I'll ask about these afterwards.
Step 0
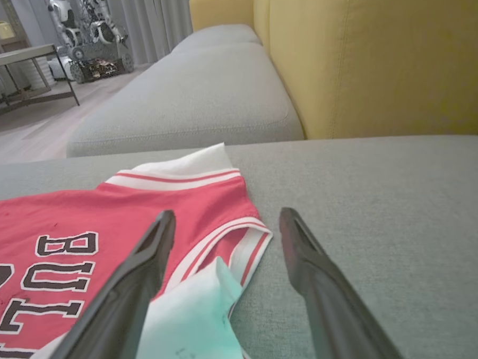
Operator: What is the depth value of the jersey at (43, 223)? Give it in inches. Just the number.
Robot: 9.9
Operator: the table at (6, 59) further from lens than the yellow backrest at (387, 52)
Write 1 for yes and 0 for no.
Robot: 1
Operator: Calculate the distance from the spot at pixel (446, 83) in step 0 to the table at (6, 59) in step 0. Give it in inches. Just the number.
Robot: 93.5
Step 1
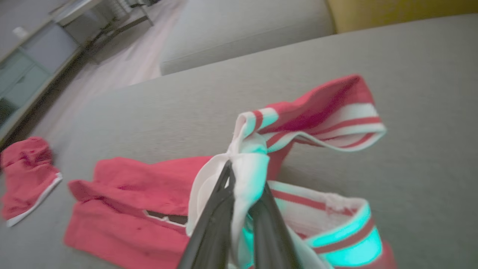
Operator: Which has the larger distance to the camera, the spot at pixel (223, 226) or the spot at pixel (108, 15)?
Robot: spot at pixel (108, 15)
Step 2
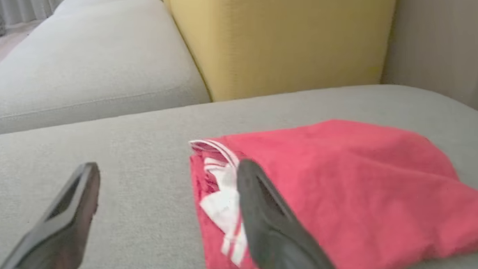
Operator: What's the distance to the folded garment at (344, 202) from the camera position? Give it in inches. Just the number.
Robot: 10.8
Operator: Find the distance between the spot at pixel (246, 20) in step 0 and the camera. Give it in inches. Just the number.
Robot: 99.0
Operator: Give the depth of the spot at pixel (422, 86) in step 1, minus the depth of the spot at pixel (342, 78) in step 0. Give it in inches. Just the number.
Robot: -10.0
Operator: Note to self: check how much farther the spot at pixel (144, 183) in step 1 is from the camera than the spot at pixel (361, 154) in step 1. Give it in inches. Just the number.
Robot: 2.3
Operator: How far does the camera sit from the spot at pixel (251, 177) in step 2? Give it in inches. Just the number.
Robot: 4.0
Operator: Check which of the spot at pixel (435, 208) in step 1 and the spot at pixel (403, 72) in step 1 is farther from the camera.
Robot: spot at pixel (403, 72) in step 1
